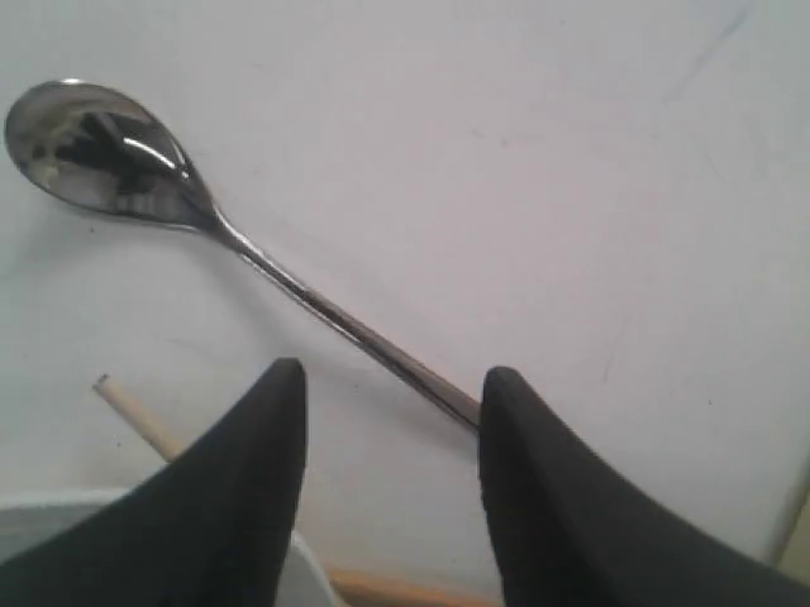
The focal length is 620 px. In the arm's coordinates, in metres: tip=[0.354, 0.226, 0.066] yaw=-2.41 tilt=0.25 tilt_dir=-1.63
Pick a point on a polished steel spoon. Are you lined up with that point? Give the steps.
Polished steel spoon: pixel (85, 144)
Going straight down, the gripper lands at: (360, 347)
Offset right in the picture ≈ -0.068 m
Offset up in the picture ≈ 0.054 m
Picture right, in the arm's axes = (cos(yaw), sin(yaw)) = (cos(-2.41), sin(-2.41)) = (-0.744, -0.668)
Picture up, in the arm's axes = (-sin(yaw), cos(yaw)) = (0.668, -0.744)
Move = offset right × picture right + offset up × picture up = -0.068 × (-0.744, -0.668) + 0.054 × (0.668, -0.744) = (0.087, 0.005) m
Goal = tip + move = (0.354, 0.226) + (0.087, 0.005) = (0.441, 0.231) m
Distance to move = √(0.087² + 0.005²) = 0.087 m
Lined up (within 0.02 m)? 0.087 ≥ 0.02, so no
